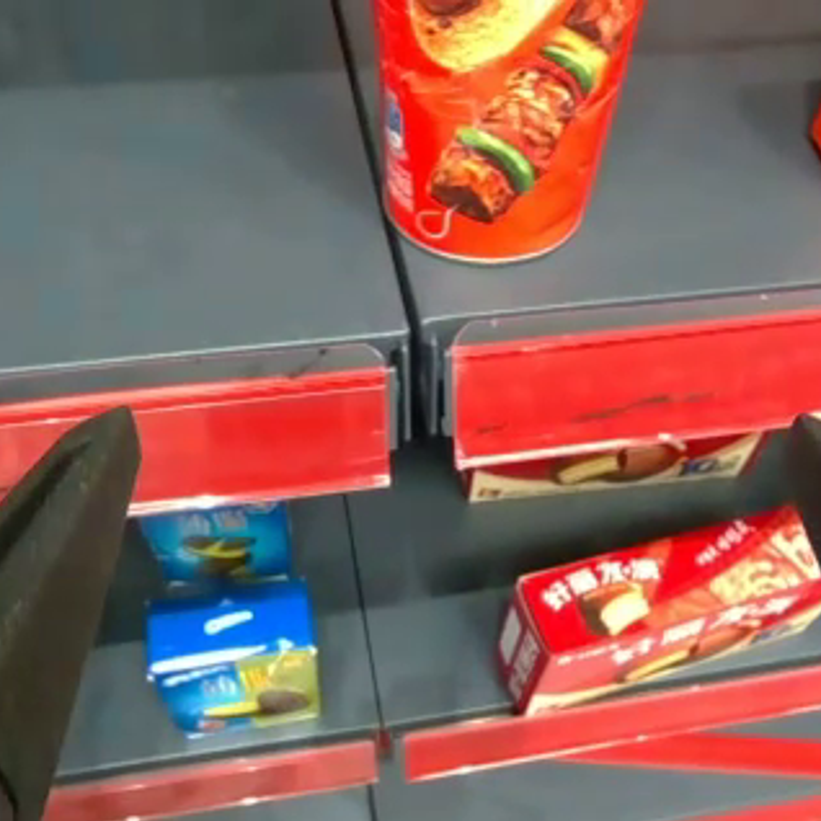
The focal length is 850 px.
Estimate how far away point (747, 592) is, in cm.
54.6
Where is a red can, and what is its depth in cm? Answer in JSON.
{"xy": [504, 68], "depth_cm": 21.0}
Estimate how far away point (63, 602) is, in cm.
9.6
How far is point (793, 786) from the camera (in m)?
0.728
